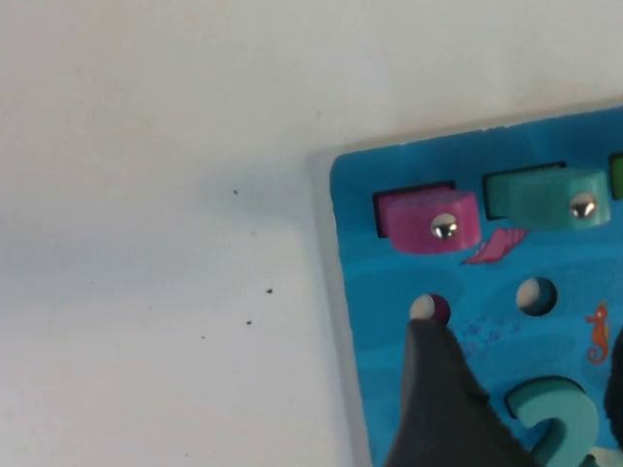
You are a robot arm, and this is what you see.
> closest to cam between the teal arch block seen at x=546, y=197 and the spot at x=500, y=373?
The teal arch block seen at x=546, y=197
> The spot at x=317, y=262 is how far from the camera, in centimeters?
Approx. 17.7cm
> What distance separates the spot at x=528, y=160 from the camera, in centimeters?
Approx. 16.7cm
